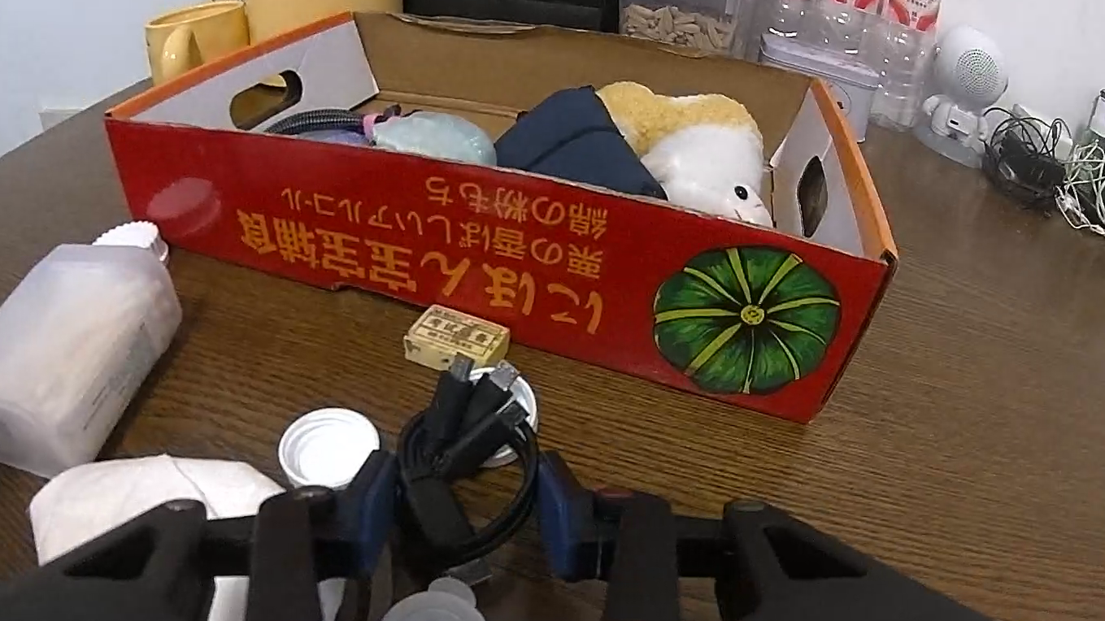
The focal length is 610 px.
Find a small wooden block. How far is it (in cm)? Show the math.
Location: (443, 332)
Endpoints: (410, 329), (502, 358)
Apparent size = sqrt((502 - 410)**2 + (358 - 329)**2) = 96 px
Physical size ~ 3.4 cm
Distance from the camera = focal length * physical size / apparent size = 610 * 3.4 / 96 = 21.6 cm
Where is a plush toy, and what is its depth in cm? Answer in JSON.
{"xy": [700, 145], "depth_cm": 24.2}
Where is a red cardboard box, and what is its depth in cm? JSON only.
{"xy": [737, 313], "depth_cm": 17.3}
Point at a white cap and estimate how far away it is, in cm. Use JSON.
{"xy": [325, 445], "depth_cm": 17.4}
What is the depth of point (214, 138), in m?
0.22
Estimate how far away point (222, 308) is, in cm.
23.9
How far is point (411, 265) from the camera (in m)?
0.22
